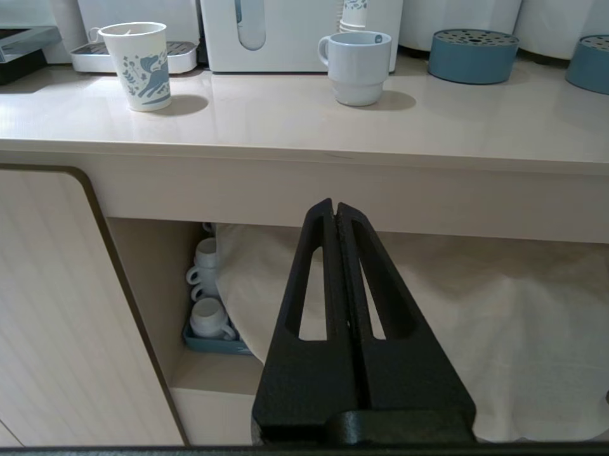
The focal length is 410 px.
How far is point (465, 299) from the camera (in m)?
0.68
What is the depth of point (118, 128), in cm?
47.6
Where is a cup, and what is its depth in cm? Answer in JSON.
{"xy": [353, 51], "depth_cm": 47.6}
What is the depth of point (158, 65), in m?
0.49
